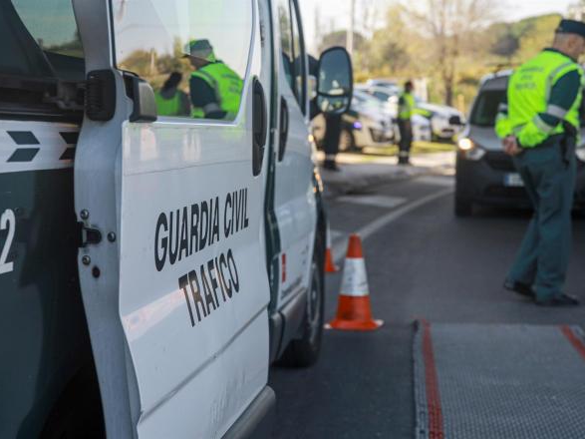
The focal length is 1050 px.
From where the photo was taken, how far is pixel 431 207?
14.7 meters

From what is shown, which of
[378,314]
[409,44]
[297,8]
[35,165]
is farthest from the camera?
[409,44]

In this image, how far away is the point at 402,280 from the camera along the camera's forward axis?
8.66 meters

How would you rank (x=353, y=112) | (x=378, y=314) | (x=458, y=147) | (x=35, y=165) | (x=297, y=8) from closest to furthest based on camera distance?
1. (x=35, y=165)
2. (x=297, y=8)
3. (x=378, y=314)
4. (x=458, y=147)
5. (x=353, y=112)

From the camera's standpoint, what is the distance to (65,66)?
254cm

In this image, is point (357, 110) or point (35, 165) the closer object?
point (35, 165)

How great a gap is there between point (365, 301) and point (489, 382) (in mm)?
1509

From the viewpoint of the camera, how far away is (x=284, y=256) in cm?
464

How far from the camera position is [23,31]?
2373mm

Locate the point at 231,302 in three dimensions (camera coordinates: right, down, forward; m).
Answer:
(-0.20, 0.27, 3.36)

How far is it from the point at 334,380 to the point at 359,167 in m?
15.8

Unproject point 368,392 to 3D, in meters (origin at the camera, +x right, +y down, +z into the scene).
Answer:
(0.39, 0.89, 5.36)

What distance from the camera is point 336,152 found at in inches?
760

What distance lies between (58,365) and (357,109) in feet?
75.4

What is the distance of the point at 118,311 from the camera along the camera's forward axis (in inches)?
96.0

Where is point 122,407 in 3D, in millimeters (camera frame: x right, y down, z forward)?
(-403, 444, 2471)

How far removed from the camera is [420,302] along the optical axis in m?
7.71

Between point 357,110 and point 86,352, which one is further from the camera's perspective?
point 357,110

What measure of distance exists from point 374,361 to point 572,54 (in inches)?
112

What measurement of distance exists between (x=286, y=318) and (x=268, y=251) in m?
0.49

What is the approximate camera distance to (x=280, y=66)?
459 centimetres

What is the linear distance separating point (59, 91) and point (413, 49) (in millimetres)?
52000

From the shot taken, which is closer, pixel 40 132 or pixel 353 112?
pixel 40 132
